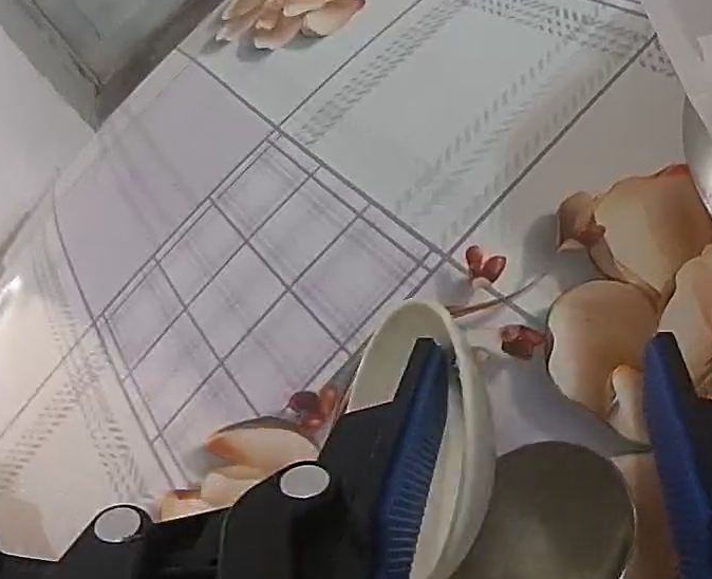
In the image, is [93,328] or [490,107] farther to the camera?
[93,328]

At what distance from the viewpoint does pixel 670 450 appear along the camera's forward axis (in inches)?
3.41

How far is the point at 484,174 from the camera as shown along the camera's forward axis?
18.0cm

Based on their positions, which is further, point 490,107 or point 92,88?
point 92,88

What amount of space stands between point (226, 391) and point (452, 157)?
0.318 ft

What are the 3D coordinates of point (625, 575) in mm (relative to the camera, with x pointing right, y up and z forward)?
(48, -58, 111)

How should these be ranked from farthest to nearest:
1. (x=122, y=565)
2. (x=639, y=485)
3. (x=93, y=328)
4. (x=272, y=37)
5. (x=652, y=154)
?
(x=272, y=37)
(x=93, y=328)
(x=652, y=154)
(x=639, y=485)
(x=122, y=565)

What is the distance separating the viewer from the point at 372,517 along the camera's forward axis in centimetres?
8.1

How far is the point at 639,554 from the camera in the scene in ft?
0.369

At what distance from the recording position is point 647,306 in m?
0.137

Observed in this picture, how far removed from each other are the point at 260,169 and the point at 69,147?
1.327 metres

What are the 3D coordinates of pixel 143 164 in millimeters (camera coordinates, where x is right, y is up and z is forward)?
(-98, 52, 279)

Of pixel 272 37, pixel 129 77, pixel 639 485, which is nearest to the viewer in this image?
pixel 639 485

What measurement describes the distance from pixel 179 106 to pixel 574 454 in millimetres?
241

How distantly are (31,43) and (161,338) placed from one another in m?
1.403

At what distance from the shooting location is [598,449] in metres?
0.129

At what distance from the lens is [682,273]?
0.137 m

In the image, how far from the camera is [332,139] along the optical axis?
22.1cm

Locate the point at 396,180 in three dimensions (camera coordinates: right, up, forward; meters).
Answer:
(0.012, 0.033, 0.196)

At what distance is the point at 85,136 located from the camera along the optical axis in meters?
1.377

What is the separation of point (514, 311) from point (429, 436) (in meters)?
0.060

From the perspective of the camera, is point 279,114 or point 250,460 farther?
point 279,114

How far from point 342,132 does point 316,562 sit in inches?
6.64
